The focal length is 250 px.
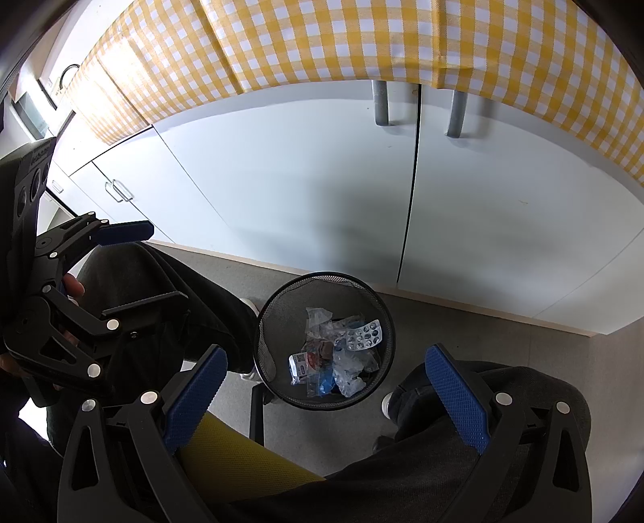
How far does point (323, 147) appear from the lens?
0.314 m

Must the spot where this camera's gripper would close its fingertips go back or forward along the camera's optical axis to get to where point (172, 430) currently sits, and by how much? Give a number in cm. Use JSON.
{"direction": "back", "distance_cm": 7.1}

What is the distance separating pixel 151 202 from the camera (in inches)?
24.80

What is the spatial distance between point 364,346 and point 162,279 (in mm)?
422

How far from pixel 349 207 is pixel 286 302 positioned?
260mm

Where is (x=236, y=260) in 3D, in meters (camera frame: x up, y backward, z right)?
(0.061, -0.912, -0.338)

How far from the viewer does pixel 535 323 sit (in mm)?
563

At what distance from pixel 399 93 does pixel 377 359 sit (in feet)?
1.647

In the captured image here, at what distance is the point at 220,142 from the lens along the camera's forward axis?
1.140ft

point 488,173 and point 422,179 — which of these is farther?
point 422,179

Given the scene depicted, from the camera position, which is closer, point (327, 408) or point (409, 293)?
point (327, 408)

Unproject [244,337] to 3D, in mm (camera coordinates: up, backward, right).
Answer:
(-150, -571, -197)

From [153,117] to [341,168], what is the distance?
33.1cm

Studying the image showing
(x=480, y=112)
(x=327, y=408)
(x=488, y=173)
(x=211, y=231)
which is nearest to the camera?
(x=480, y=112)

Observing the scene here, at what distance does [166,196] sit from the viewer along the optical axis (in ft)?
1.873

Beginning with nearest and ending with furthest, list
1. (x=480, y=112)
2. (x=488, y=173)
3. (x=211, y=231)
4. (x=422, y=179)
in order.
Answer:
1. (x=480, y=112)
2. (x=488, y=173)
3. (x=422, y=179)
4. (x=211, y=231)

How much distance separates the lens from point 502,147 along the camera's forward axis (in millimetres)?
202

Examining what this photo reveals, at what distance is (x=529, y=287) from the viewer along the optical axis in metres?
0.414

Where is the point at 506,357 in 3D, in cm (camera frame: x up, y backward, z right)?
(-24.8, -58.2, 55.3)

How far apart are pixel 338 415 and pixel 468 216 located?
62.4 cm

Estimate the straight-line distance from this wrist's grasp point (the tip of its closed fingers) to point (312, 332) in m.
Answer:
0.507

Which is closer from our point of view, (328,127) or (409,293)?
(328,127)

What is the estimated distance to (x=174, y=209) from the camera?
2.079 ft

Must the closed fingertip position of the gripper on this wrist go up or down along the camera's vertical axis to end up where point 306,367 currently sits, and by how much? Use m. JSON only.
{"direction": "down", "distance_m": 0.161}

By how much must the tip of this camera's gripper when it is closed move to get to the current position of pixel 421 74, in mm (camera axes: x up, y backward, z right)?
(208, -19, 81)

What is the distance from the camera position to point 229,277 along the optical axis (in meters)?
0.898

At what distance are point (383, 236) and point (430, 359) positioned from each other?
38.6 centimetres
